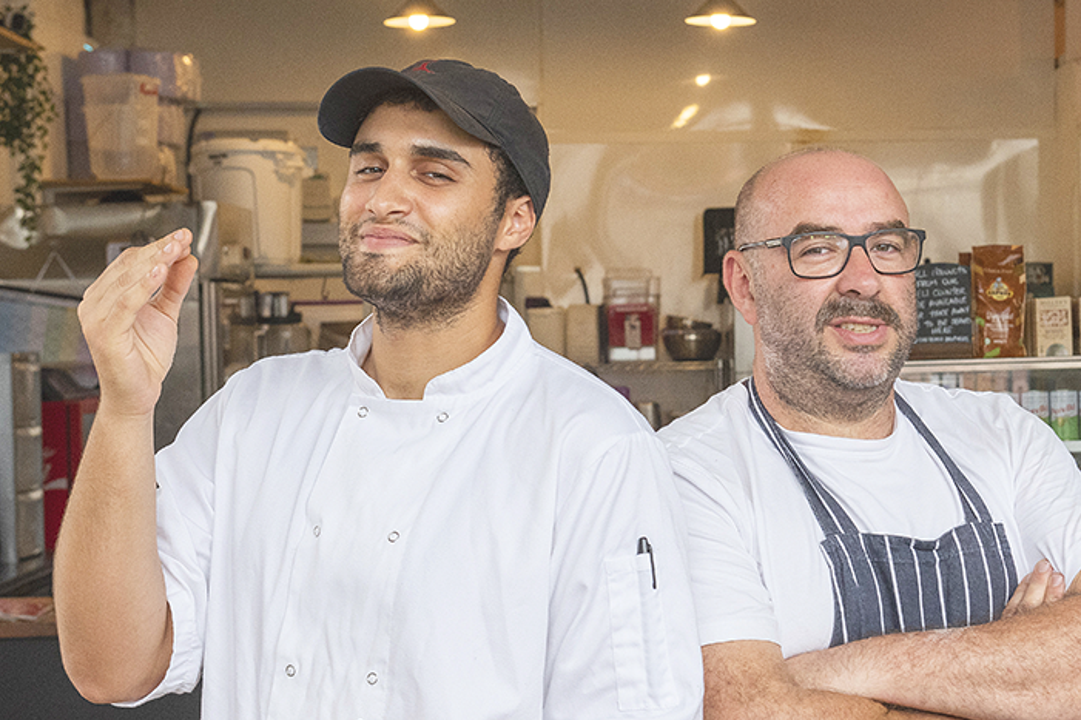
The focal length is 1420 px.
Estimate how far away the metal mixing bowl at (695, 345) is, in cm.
610.9
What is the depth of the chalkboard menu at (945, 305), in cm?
363.7
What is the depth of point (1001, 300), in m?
3.805
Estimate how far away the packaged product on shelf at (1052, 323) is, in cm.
398.8
